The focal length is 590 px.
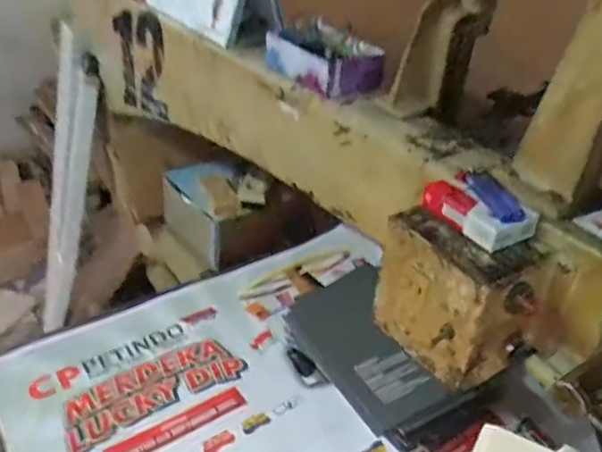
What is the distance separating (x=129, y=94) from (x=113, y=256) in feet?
1.933

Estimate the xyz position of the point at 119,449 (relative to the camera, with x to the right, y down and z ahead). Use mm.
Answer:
(-211, 260, 687)

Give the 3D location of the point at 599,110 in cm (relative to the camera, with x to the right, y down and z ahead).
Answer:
(25.5, -9.9, 50.5)

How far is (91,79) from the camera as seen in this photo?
137.0cm

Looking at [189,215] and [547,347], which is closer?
[547,347]

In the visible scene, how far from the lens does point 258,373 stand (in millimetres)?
787

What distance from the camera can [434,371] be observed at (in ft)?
1.827

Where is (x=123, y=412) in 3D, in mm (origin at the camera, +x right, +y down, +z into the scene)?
(-219, 230, 729)

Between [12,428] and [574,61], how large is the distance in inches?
27.96

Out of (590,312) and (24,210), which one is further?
(24,210)

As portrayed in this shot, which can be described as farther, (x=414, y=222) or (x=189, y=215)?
(x=189, y=215)

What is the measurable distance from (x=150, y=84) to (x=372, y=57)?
572 mm

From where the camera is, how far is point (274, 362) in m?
0.804

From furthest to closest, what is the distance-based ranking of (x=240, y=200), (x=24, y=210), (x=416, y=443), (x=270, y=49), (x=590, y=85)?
(x=24, y=210) → (x=240, y=200) → (x=270, y=49) → (x=416, y=443) → (x=590, y=85)

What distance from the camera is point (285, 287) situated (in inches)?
37.44

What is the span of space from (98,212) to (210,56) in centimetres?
132.9

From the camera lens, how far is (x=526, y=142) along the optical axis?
0.560m

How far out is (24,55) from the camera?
2208 mm

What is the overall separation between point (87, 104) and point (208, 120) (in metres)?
0.511

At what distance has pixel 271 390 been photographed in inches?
30.17

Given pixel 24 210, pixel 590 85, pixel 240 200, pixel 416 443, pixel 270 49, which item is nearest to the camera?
pixel 590 85

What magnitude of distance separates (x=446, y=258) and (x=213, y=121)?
2.027ft

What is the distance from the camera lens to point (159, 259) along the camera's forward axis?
1514 millimetres
